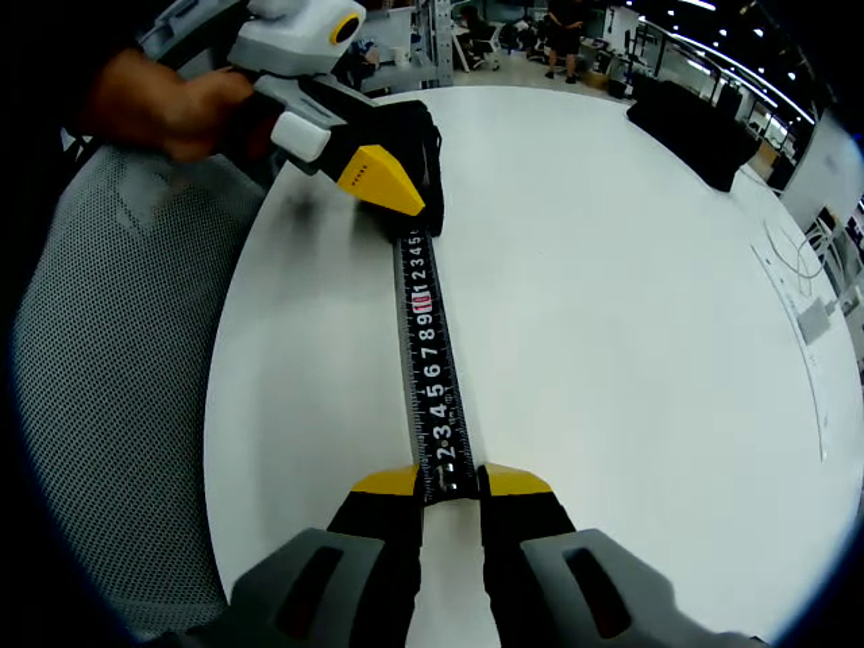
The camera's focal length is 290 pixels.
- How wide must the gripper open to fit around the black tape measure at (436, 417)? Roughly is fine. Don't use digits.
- Twenty-three millimetres
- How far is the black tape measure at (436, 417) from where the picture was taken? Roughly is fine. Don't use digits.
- One hundred twenty-two millimetres
